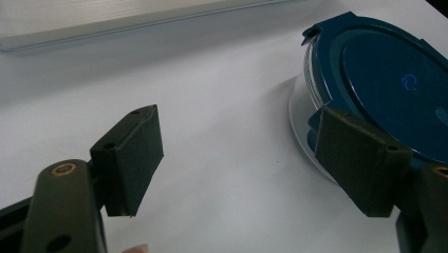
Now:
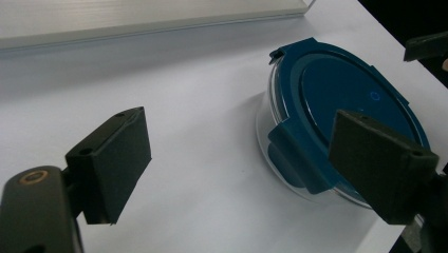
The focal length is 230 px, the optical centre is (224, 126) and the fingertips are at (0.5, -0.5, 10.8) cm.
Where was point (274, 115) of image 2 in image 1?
[313, 98]
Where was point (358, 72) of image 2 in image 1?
[406, 47]
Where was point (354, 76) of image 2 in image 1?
[402, 51]
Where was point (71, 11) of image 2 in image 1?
[92, 2]
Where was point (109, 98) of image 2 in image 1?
[133, 90]
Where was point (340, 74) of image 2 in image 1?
[386, 50]
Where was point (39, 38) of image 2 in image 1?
[64, 31]
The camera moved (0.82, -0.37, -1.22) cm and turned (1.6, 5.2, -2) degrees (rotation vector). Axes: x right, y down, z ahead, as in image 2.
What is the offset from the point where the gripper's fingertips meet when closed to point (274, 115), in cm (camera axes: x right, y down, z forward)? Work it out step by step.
Match in image 1: (313, 98)
Lens distortion: small
Without the rotation = (313, 98) rotated by (-1.6, -5.2, 2) degrees = (290, 108)
Parallax in x = 290 - 274 = 16 px
Pixels from centre = 290 - 224 = 66 px
Depth = (focal length * move right - pixels from centre * move ahead) / parallax = (230 * 0.82 - 66 * (-1.22)) / 16 = (188.6 - (-80.52)) / 16 = 269.12 / 16 = 16.8 cm
Right of the camera = (x - centre x) * depth / focal length = (274 - 224) * 16.8 / 230 = 3.7 cm
Down from the camera = (y - centre y) * depth / focal length = (115 - 126) * 16.8 / 230 = -0.8 cm
Offset = (right, down, depth) - fingertips = (3.7, -0.8, 16.8) - (0.5, -0.5, 10.8) = (3.2, -0.3, 6.0) cm
Would the fingertips close on that exact spot? no
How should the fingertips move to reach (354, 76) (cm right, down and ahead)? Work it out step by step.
Match in image 1: (402, 51)
Lens distortion: small
Without the rotation = (402, 51) rotated by (-1.6, -5.2, 2) degrees = (372, 68)
Parallax in x = 372 - 354 = 18 px
Pixels from centre = 372 - 224 = 148 px
Depth = (focal length * move right - pixels from centre * move ahead) / parallax = (230 * 0.82 - 148 * (-1.22)) / 18 = (188.6 - (-180.56)) / 18 = 369.16 / 18 = 20.5 cm
Right of the camera: about 11.7 cm
Down from the camera: about -4.6 cm
Offset = (right, down, depth) - fingertips = (11.7, -4.6, 20.5) - (0.5, -0.5, 10.8) = (11.2, -4.1, 9.7) cm
Would the fingertips close on that exact spot? no
